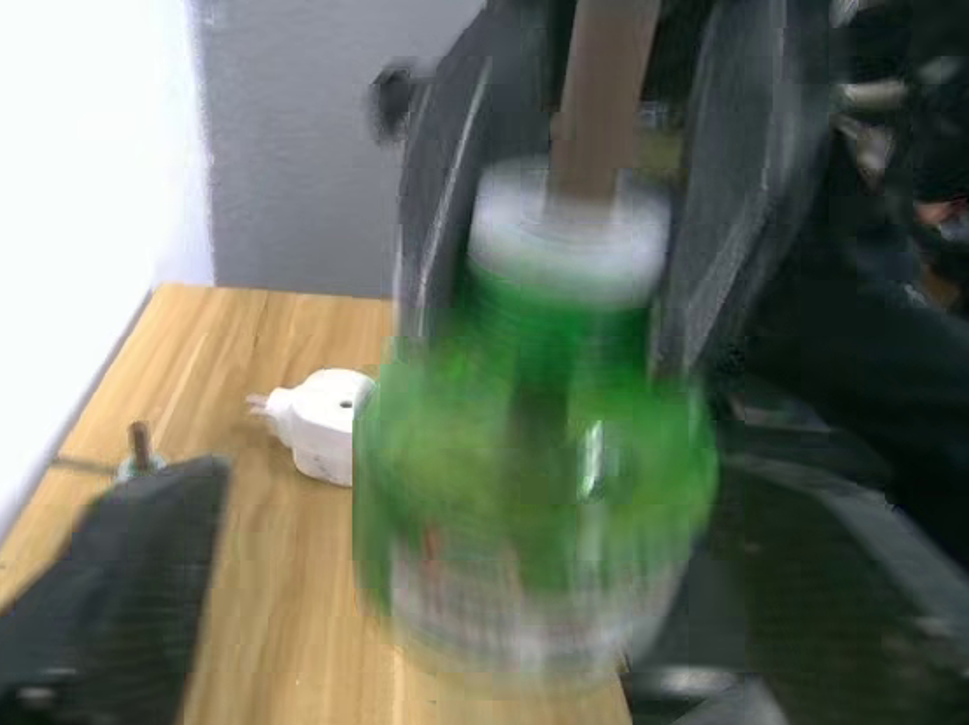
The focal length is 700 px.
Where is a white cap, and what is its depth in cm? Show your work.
Location: (573, 249)
Opposite edges: (475, 206), (663, 260)
Span in pixels = sqrt((663 - 475)^2 + (260 - 206)^2) = 196 px
Actual span ≈ 2.2 cm
Depth = focal length * actual span / span in pixels = 700 * 2.2 / 196 = 7.9 cm
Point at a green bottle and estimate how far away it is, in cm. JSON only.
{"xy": [577, 556], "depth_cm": 8.9}
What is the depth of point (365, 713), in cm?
26.9
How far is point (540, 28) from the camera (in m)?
0.090
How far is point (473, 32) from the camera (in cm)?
9.2
